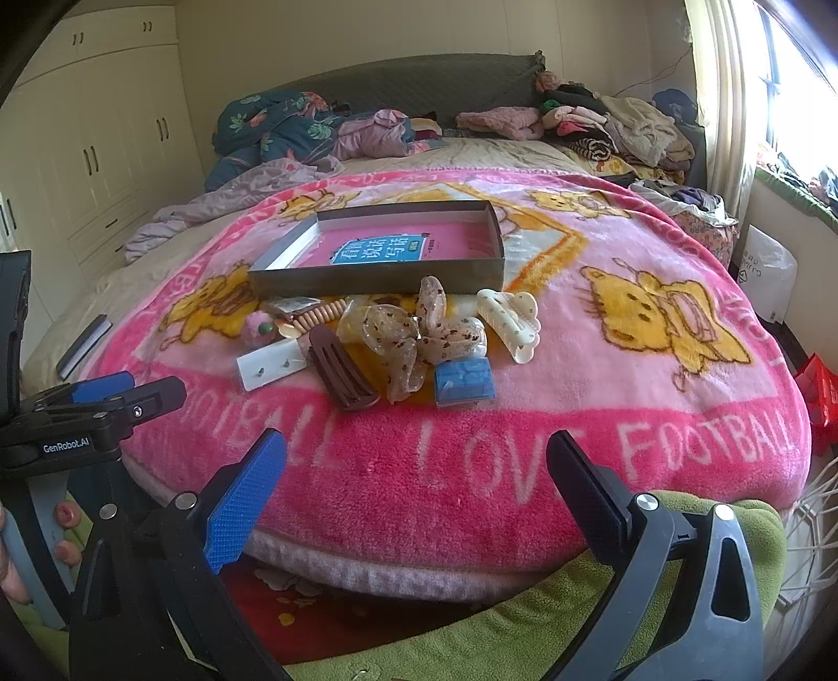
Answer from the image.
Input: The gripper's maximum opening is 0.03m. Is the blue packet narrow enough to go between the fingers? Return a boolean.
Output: false
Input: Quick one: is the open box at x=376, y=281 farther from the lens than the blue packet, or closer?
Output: farther
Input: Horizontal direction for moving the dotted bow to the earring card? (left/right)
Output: left
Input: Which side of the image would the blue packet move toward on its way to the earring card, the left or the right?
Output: left
